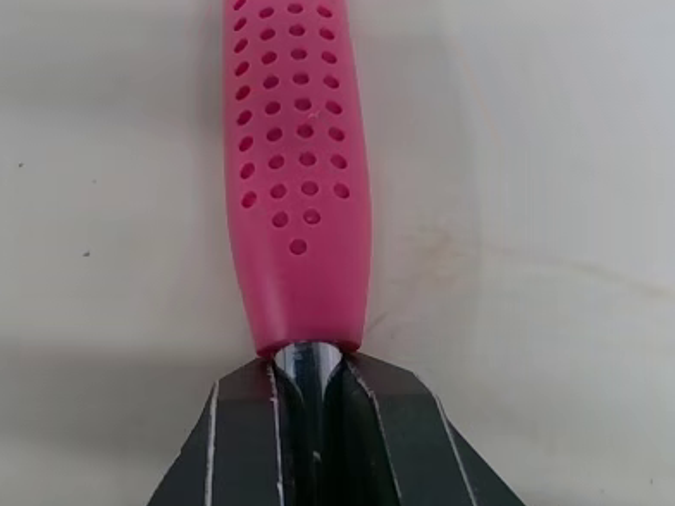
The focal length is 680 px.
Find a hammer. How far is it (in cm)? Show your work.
Position in the image: (297, 133)
Endpoints: (226, 143), (364, 134)
Size in the image = sqrt((364 - 226)^2 + (143 - 134)^2) = 138 px
Physical size ≈ 2.1 cm
Distance from the camera = focal length * physical size / size in the image = 680 * 2.1 / 138 = 10.3 cm
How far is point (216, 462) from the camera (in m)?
0.07
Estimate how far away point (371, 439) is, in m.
0.07
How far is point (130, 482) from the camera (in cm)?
9.7
